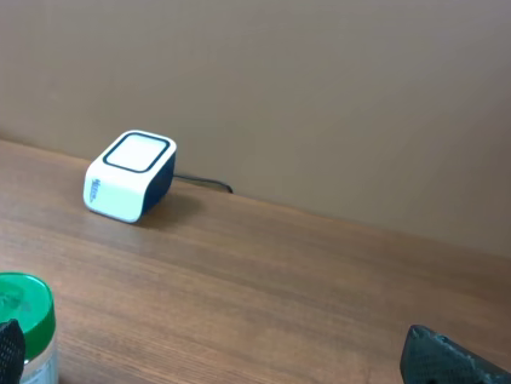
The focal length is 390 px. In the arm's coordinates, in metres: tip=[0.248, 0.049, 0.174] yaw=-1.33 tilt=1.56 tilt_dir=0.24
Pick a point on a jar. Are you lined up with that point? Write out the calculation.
Jar: at (0, 297)
Where the gripper would land, going straight down: below the image
Gap right in the image ≈ -0.121 m
Gap up in the image ≈ 0.125 m
Image right, in the arm's axes = (cos(yaw), sin(yaw)) = (cos(-1.33), sin(-1.33)) = (0.238, -0.971)
Image up, in the arm's axes = (-sin(yaw), cos(yaw)) = (0.971, 0.238)
Move = gap right × image right + gap up × image up = -0.121 × (0.238, -0.971) + 0.125 × (0.971, 0.238) = (0.093, 0.147) m
Target = tip + move = (0.248, 0.049) + (0.093, 0.147) = (0.341, 0.196) m
Length of the move = √(0.093² + 0.147²) = 0.174 m
Lined up (within 0.02 m)? 0.174 ≥ 0.02, so no
